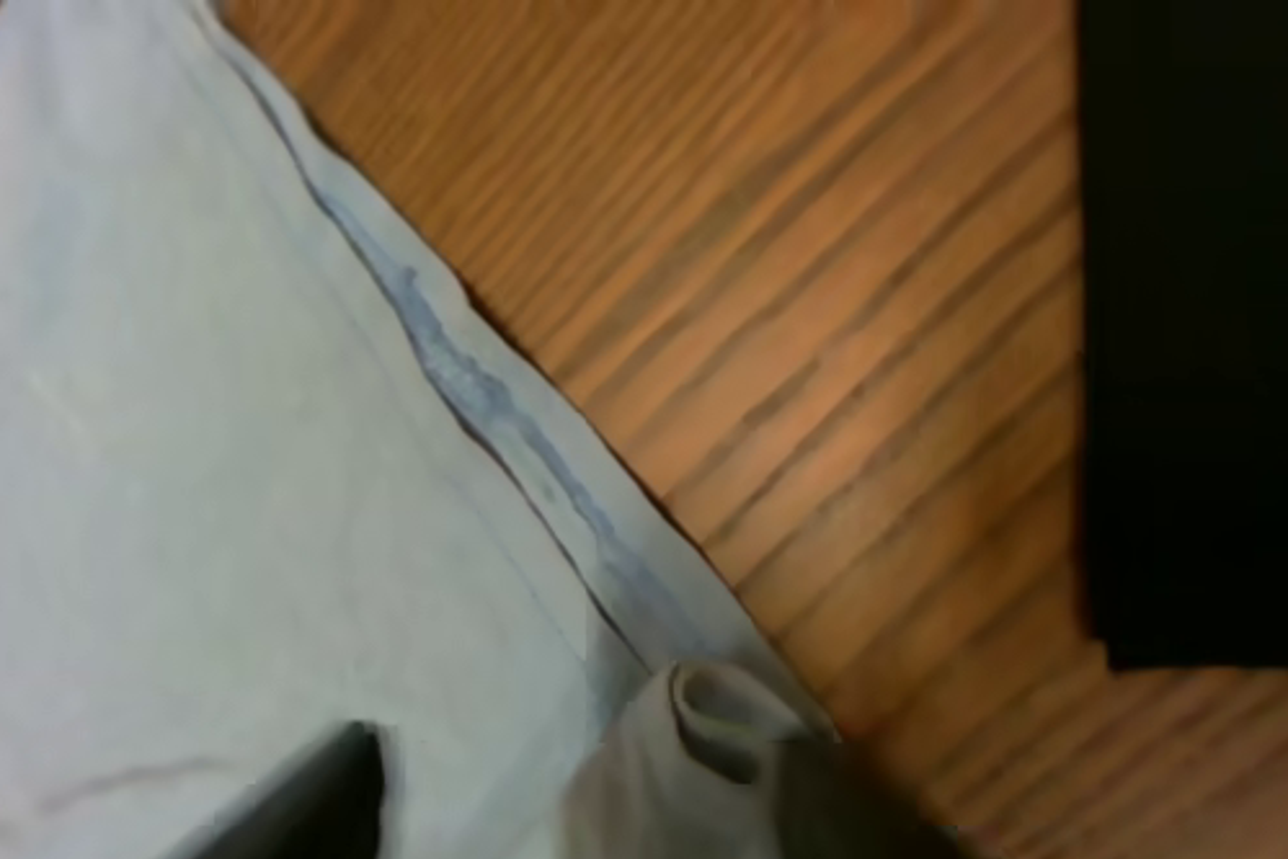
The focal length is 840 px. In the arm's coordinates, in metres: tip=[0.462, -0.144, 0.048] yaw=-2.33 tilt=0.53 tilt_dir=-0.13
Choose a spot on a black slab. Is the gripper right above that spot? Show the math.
Black slab: at (1242, 336)
Where the gripper would land: (680, 661)
Error right in the image: about 0.082 m
Error up in the image: about 0.053 m
Image right, in the arm's axes = (cos(yaw), sin(yaw)) = (cos(-2.33), sin(-2.33)) = (-0.688, -0.725)
Image up, in the arm's axes = (-sin(yaw), cos(yaw)) = (0.725, -0.688)
Move = error right * image right + error up * image up = 0.082 * (-0.688, -0.725) + 0.053 * (0.725, -0.688) = (-0.018, -0.096) m
New position = tip + move = (0.462, -0.144) + (-0.018, -0.096) = (0.444, -0.240) m
Length of the move = sqrt((-0.018)^2 + (-0.096)^2) = 0.098 m
Lined up (within 0.02 m)? 0.098 >= 0.02, so no
